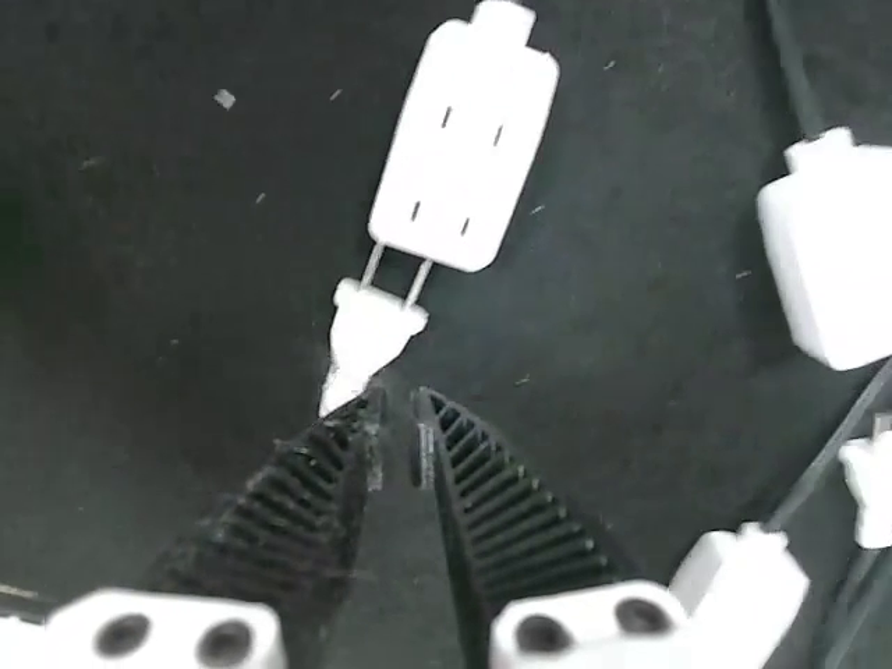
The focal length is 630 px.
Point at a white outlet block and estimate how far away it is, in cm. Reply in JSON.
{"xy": [460, 138], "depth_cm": 13.7}
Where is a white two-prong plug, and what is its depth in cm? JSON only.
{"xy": [374, 324], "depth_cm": 17.0}
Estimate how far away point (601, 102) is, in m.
0.152
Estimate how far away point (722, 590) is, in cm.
19.7
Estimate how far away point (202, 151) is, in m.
0.156
